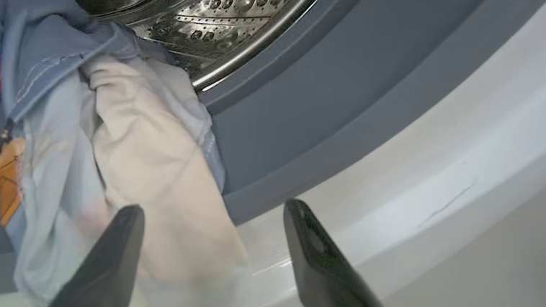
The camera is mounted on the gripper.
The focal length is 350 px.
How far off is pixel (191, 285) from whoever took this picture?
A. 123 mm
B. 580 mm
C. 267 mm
A
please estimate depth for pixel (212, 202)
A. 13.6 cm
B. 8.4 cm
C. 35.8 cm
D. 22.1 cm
A
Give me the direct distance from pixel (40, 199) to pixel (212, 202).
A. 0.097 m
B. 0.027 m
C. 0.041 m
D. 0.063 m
D
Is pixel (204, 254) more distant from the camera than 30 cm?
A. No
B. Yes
A
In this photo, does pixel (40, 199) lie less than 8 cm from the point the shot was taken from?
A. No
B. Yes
A
